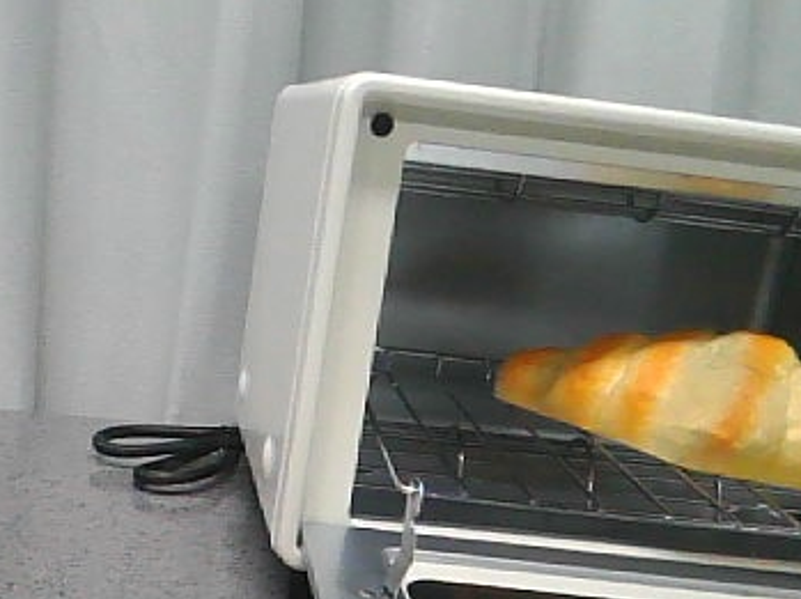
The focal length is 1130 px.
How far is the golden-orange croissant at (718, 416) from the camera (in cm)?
42.8
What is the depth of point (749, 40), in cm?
68.1
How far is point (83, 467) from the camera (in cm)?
59.1
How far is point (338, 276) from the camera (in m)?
0.392
